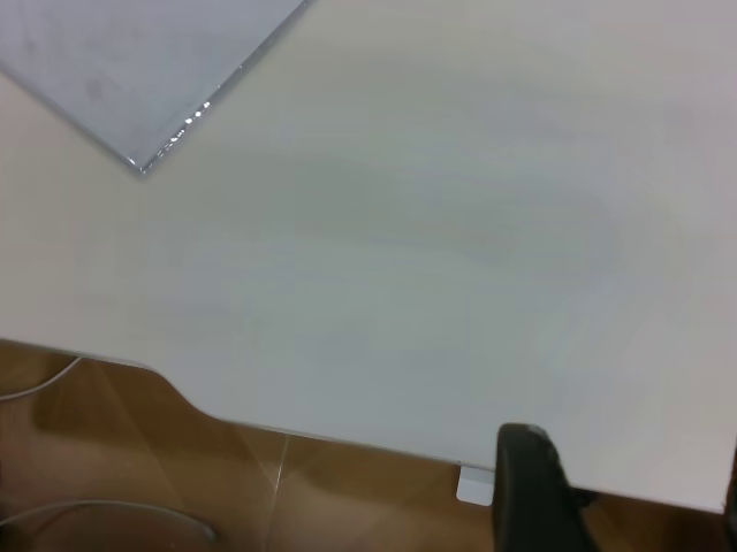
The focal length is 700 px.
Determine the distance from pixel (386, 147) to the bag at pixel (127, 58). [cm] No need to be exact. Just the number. 20
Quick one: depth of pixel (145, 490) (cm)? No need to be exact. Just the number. 124
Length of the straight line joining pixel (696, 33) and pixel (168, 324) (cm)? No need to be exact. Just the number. 44
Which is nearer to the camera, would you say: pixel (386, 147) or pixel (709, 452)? pixel (709, 452)
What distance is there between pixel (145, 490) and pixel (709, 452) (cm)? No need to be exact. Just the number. 103
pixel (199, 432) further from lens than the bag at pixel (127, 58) Yes.
